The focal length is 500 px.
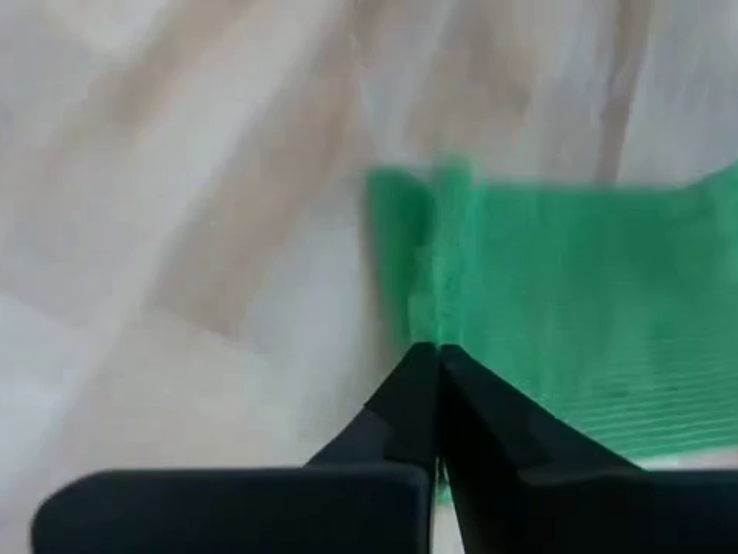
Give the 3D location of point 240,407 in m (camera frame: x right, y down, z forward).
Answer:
(-0.035, 0.035, 0.136)

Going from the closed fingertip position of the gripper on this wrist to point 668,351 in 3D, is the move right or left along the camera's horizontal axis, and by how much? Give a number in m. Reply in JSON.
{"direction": "right", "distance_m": 0.090}

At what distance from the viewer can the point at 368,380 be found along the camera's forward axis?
14.6 centimetres

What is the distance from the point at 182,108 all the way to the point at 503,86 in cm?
12.0

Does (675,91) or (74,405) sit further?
(675,91)

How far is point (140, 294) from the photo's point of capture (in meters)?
0.140

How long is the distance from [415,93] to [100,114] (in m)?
0.105

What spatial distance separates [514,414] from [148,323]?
0.346 ft

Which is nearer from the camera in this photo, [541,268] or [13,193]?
[13,193]

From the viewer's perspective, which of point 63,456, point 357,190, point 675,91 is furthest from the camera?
point 675,91

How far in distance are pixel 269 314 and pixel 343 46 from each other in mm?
105

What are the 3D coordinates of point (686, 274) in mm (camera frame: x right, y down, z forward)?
(120, -1, 181)

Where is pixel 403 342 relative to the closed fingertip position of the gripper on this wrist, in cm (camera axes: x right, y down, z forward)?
(-0.5, 0.1, 4.3)

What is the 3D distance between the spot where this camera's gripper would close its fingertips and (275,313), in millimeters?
58

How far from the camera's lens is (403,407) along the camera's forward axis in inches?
2.92

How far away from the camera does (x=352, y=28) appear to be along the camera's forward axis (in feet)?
0.615

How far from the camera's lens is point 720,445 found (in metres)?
0.162

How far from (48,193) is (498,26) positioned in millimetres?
177

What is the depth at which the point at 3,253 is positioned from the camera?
13.6 cm

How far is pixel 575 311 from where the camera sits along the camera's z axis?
0.167 m

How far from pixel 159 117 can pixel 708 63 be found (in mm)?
243

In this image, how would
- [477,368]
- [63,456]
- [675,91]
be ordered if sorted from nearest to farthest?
[477,368] < [63,456] < [675,91]

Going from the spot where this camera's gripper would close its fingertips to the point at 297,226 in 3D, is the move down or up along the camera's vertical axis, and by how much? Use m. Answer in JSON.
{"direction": "up", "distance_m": 0.034}

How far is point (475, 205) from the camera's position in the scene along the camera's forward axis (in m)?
0.173

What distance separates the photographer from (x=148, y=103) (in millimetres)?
159

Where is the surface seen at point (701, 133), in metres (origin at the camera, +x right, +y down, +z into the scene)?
(0.147, -0.064, 0.211)

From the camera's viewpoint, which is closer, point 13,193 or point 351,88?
point 13,193
